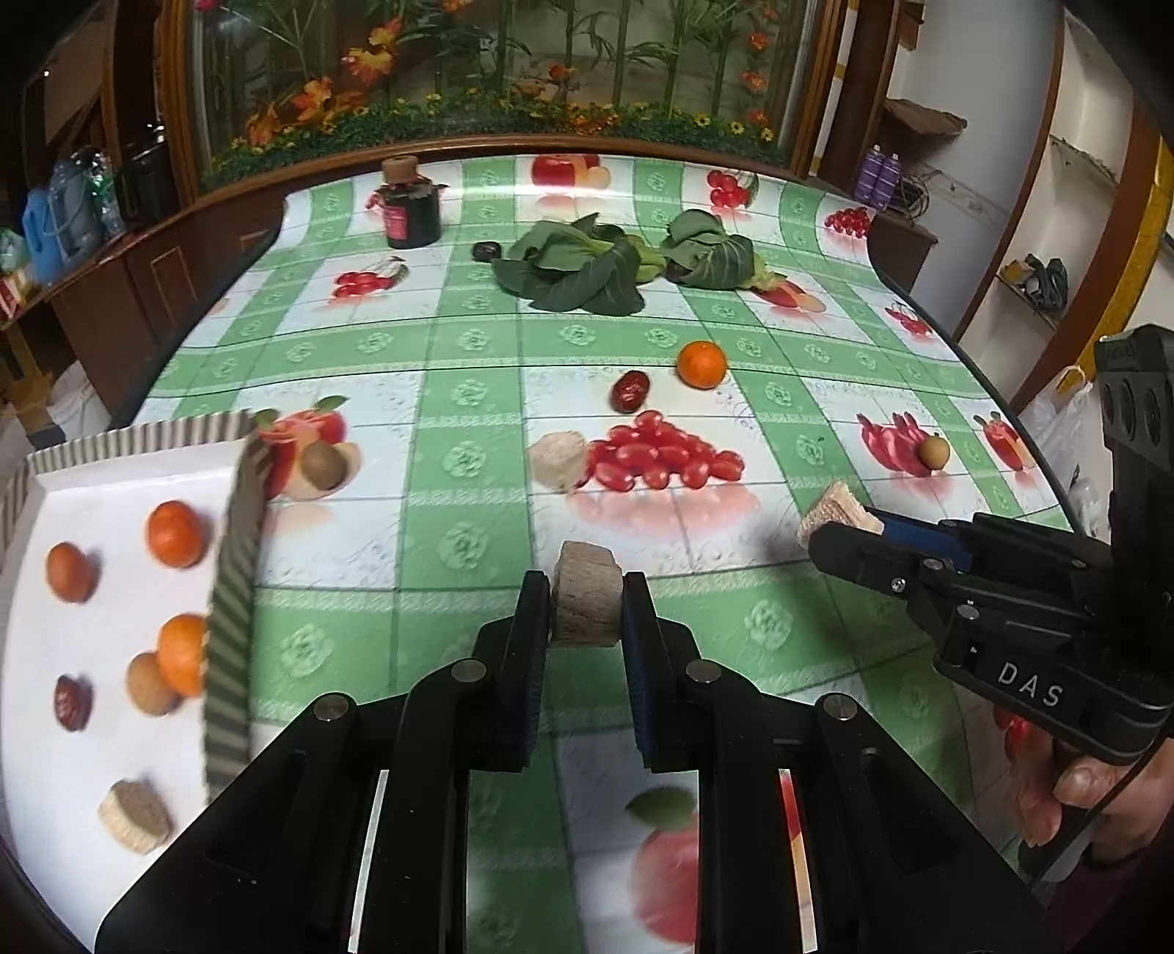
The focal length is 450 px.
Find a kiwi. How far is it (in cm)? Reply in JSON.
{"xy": [324, 464], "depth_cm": 18.5}
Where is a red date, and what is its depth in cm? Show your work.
Location: (630, 390)
Edge pixels: (618, 413), (640, 370)
Span in pixels = sqrt((640 - 618)^2 + (413 - 370)^2) = 48 px
Real span: about 2.7 cm
Depth = focal length * real span / span in pixels = 450 * 2.7 / 48 = 25.3 cm
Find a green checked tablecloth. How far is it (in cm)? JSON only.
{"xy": [456, 410], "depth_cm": 23.5}
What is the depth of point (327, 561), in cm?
17.2
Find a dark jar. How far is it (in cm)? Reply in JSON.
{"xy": [412, 213], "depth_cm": 34.3}
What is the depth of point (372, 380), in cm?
24.7
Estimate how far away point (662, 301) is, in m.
0.34
